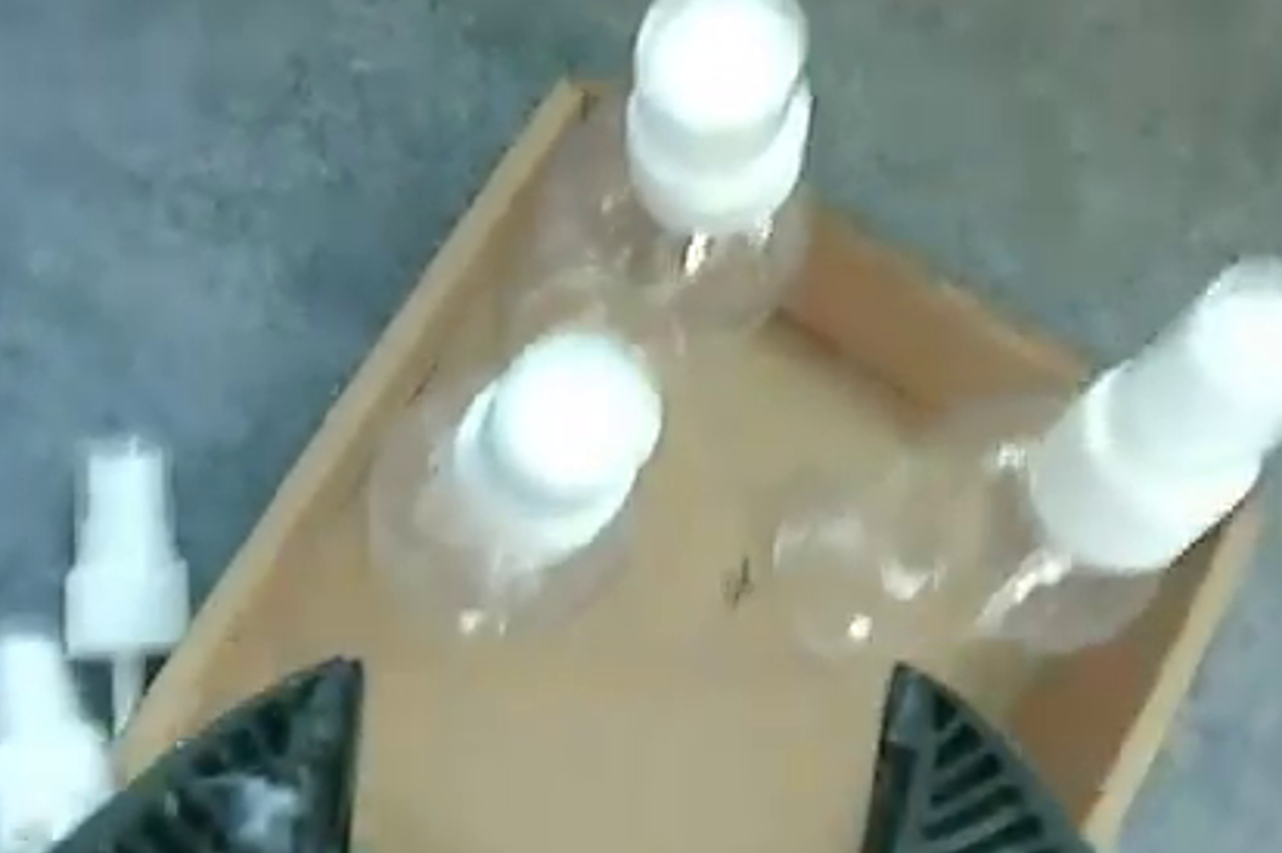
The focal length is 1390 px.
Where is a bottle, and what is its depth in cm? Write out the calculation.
Position in the image: (1029, 522)
Opposite edges: (1036, 400), (1144, 600)
Apparent size = sqrt((1144 - 1036)^2 + (600 - 400)^2) = 227 px
True size ≈ 3.2 cm
Distance = focal length * true size / apparent size = 1390 * 3.2 / 227 = 19.6 cm
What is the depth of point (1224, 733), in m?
0.29
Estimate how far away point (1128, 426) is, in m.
0.17
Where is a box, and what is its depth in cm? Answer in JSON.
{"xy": [609, 814], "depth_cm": 27.5}
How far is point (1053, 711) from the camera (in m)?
0.27
